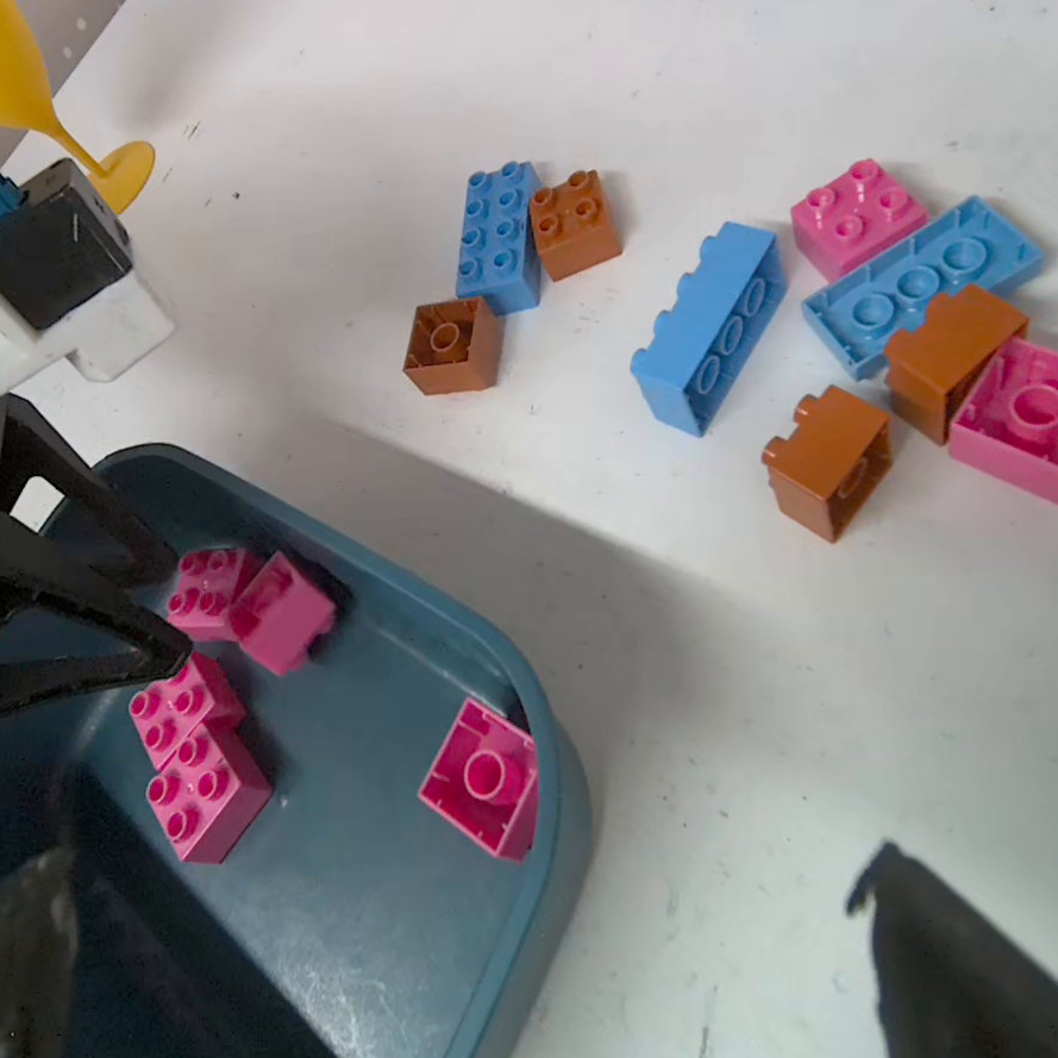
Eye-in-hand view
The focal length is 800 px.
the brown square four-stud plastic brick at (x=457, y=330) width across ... 1.5 inches
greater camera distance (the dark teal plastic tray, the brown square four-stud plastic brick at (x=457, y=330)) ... the brown square four-stud plastic brick
